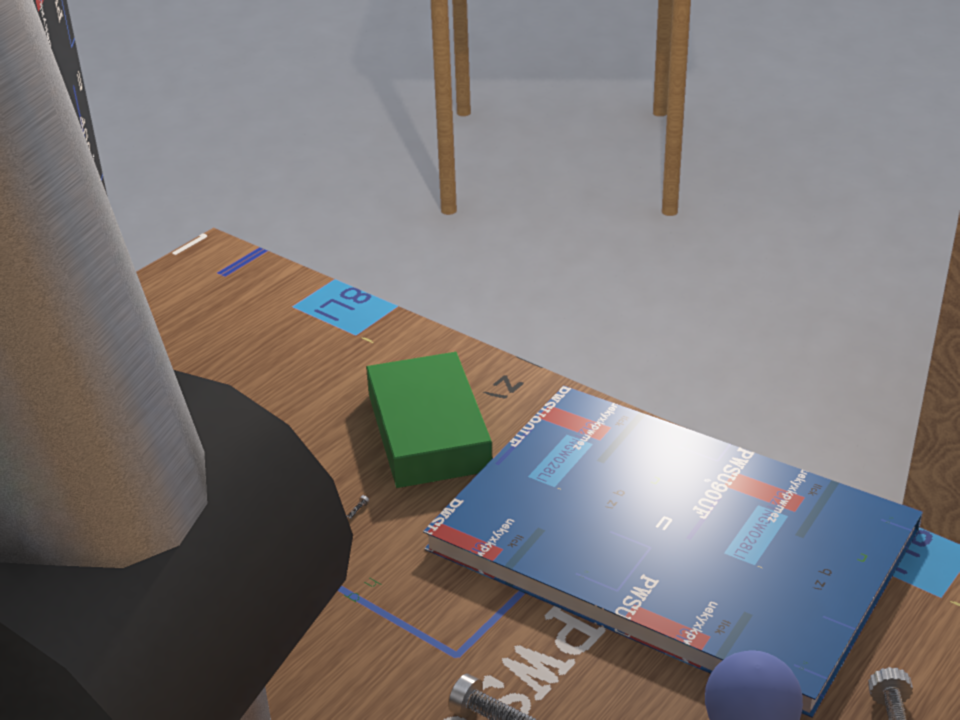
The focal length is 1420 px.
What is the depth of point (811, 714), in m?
0.65
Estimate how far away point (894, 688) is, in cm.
64.4
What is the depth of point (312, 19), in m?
3.16
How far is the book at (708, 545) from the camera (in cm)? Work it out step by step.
Actual size ≈ 21.7 cm
Endpoints: (497, 454), (869, 615)
Size in the image = √((869 − 497)² + (615 − 454)²) = 405 px
Distance from the camera = focal length × actual size / size in the image = 1420 × 21.7 / 405 = 76.1 cm
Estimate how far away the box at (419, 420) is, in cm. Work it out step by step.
Actual size ≈ 5.8 cm
Endpoints: (380, 432), (476, 403)
Size in the image = √((476 − 380)² + (432 − 403)²) = 100 px
Distance from the camera = focal length × actual size / size in the image = 1420 × 5.8 / 100 = 82.4 cm
